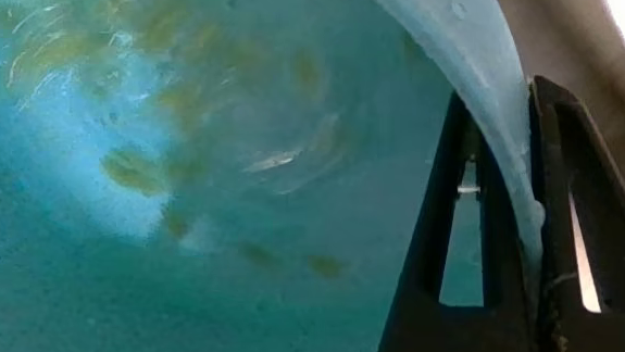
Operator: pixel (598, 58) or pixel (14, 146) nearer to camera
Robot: Looks like pixel (14, 146).
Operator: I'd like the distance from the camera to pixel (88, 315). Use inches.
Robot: Maybe 6.8 inches.
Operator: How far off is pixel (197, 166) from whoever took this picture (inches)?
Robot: It's about 6.7 inches away.
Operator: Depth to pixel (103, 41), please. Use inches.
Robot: I'd estimate 6.2 inches.
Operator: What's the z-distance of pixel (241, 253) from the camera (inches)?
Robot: About 6.9 inches.
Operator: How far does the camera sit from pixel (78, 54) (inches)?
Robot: Maybe 6.3 inches.
